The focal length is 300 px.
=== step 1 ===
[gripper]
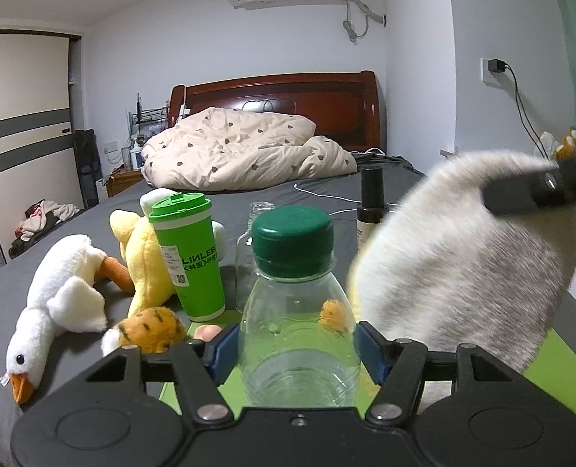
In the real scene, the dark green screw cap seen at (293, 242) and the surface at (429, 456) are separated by 0.08 m, point to point.
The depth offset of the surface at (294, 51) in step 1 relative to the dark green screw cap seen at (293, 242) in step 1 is 1.79 m.
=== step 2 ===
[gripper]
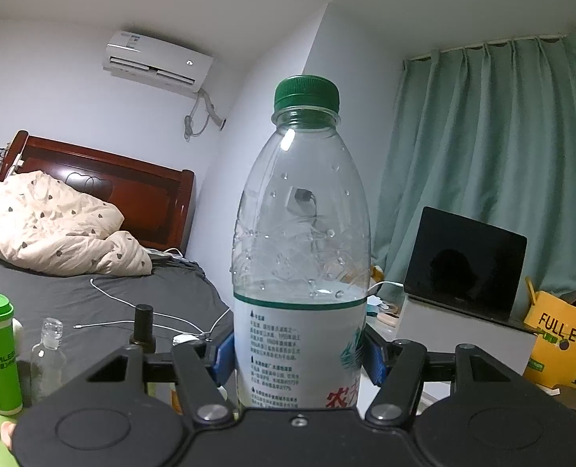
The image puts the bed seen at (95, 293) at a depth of 0.86 m.
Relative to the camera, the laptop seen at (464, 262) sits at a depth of 0.65 m.
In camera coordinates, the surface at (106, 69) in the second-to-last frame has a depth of 1.99 m.
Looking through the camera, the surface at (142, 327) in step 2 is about 0.39 m away.
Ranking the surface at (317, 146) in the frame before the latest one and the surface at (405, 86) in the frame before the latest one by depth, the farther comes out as the surface at (405, 86) in the frame before the latest one.
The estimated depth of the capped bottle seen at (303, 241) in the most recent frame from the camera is 0.10 m.
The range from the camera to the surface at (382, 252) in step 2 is 1.39 m.
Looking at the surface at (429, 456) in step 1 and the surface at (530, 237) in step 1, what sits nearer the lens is the surface at (429, 456) in step 1.
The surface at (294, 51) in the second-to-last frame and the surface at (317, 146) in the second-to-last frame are 1.17 m apart.
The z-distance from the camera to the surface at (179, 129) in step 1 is 1.30 m.
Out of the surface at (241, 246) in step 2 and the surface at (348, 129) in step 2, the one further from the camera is the surface at (348, 129) in step 2.
